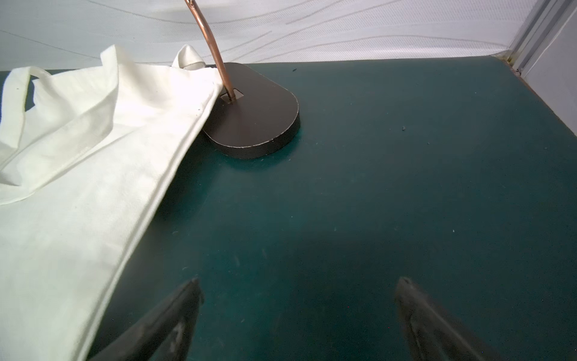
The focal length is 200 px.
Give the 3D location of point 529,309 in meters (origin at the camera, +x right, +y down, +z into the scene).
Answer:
(0.168, 0.087, 0.143)

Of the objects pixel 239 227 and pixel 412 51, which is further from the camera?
pixel 412 51

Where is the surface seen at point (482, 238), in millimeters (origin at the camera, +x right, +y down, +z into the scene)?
(163, 49, 174)

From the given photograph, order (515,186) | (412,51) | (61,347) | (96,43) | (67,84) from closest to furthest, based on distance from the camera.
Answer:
(61,347) → (515,186) → (67,84) → (412,51) → (96,43)

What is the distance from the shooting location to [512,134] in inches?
9.49

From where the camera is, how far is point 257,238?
188 millimetres

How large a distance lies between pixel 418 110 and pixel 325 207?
0.196 meters

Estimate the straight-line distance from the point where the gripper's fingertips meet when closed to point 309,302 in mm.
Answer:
72

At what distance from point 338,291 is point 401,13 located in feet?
1.285

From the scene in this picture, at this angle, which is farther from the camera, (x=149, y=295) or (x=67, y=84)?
(x=67, y=84)

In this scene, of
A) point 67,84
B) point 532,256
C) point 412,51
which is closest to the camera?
point 532,256

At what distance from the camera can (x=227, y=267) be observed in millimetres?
175

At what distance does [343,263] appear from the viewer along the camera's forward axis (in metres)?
0.170

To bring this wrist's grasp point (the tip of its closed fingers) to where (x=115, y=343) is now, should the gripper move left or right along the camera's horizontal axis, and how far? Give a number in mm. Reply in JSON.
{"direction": "left", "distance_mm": 57}

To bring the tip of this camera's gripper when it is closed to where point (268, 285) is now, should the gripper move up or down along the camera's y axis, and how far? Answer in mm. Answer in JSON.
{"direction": "down", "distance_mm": 31}

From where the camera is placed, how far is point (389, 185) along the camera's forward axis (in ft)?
0.694

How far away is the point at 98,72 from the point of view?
25.7 cm

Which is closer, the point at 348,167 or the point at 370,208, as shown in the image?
the point at 370,208

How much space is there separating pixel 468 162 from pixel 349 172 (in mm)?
130

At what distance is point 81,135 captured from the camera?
0.193 meters

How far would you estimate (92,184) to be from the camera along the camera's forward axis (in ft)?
0.578

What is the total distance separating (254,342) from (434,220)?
0.583 ft

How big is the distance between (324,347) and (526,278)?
162 millimetres

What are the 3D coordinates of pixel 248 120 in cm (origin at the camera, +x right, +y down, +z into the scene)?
(-5.7, -6.9, 26.4)

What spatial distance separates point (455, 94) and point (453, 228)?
0.706 feet

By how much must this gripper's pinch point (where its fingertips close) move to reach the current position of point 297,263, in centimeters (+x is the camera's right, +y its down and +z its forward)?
(0.5, 1.7, 7.7)

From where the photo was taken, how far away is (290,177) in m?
0.226
